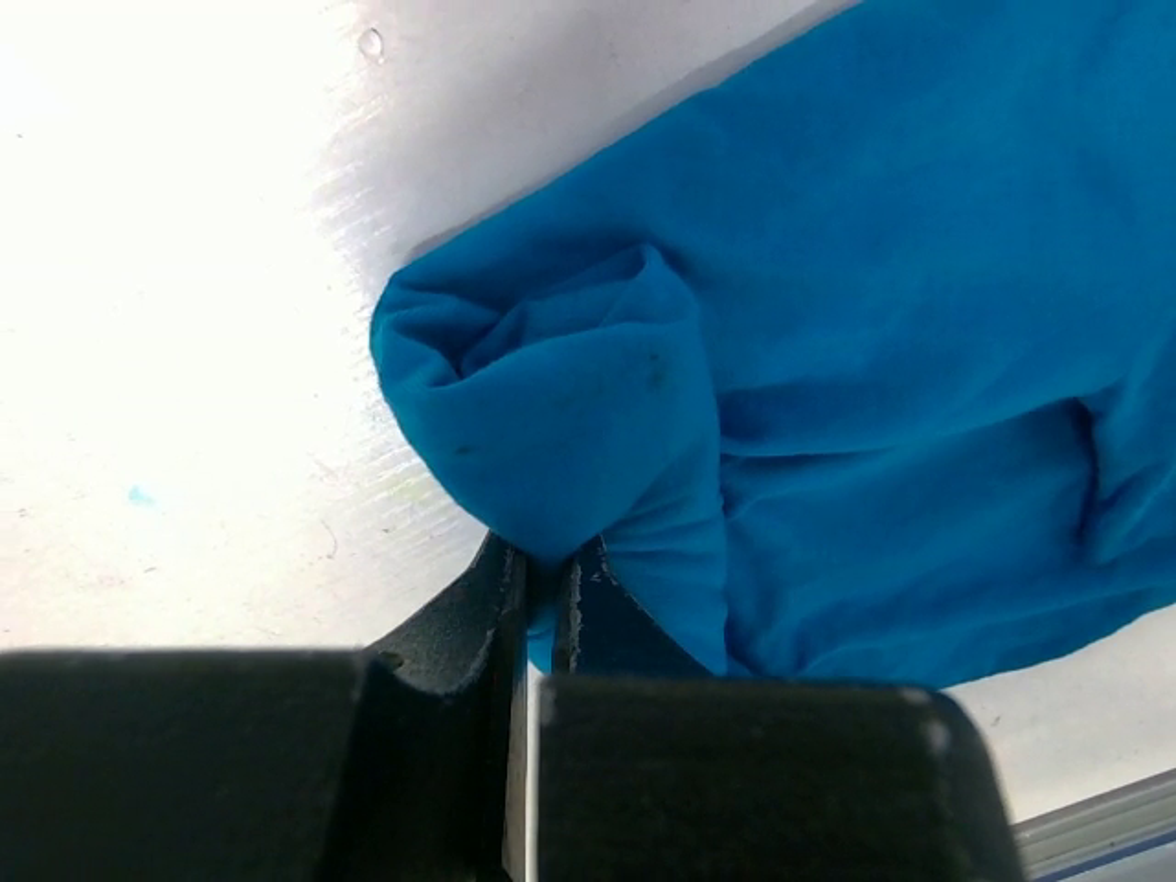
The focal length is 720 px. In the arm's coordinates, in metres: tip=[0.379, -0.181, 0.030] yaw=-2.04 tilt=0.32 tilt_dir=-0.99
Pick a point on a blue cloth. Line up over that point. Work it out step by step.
Blue cloth: at (827, 344)
Spot straight below the gripper: (548, 483)
Error right in the picture: about 0.057 m
Error up in the picture: about 0.033 m
Picture right, in the arm's axes = (cos(yaw), sin(yaw)) = (cos(-2.04), sin(-2.04)) = (-0.452, -0.892)
Picture up, in the arm's axes = (-sin(yaw), cos(yaw)) = (0.892, -0.452)
Move = error right * picture right + error up * picture up = 0.057 * (-0.452, -0.892) + 0.033 * (0.892, -0.452) = (0.004, -0.066) m
New position = tip + move = (0.379, -0.181) + (0.004, -0.066) = (0.383, -0.247) m
Distance to move = sqrt(0.004^2 + (-0.066)^2) = 0.066 m
Lined up before the move (within 0.02 m)? 0.066 >= 0.02, so no
